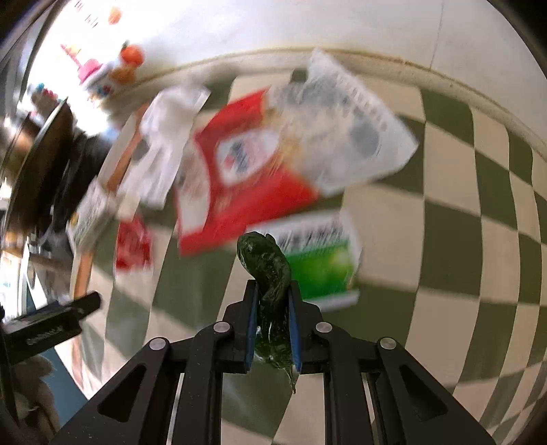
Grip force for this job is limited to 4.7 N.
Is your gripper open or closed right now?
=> It is closed, with its fingers pinched around something.
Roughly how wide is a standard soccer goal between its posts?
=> A standard soccer goal is about 7.3 metres wide between its posts.
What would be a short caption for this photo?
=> Gripper holding a crumpled wrapper over scattered packets
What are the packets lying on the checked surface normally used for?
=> Holding packaged goods such as snacks
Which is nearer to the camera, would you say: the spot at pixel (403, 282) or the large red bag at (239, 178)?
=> the spot at pixel (403, 282)
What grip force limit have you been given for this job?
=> 4.7 N
